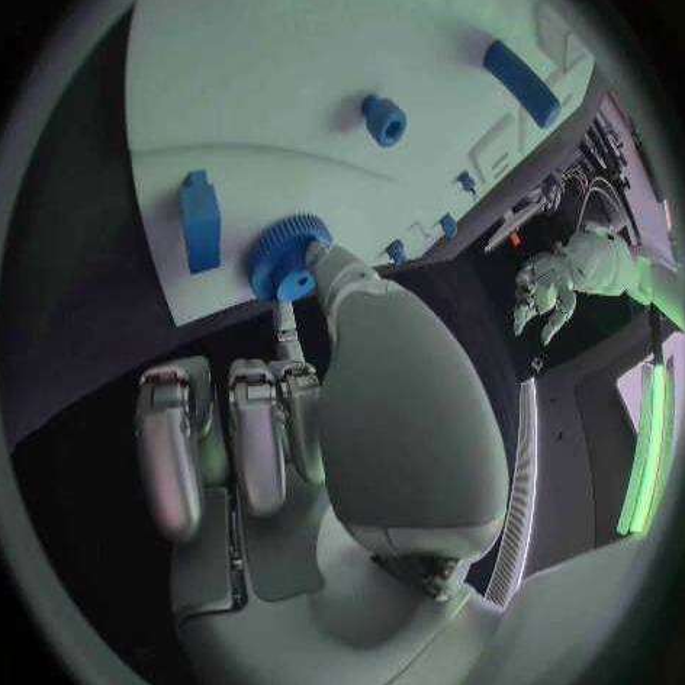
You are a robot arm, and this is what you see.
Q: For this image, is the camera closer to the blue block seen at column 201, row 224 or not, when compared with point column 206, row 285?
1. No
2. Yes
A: 2
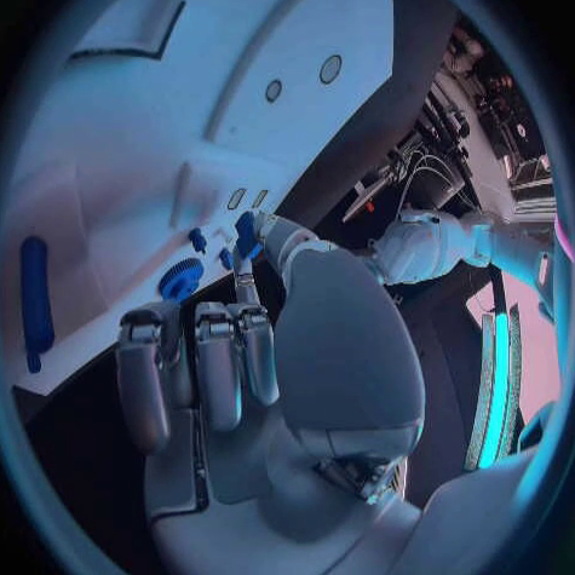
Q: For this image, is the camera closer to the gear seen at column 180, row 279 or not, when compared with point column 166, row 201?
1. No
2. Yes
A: 1
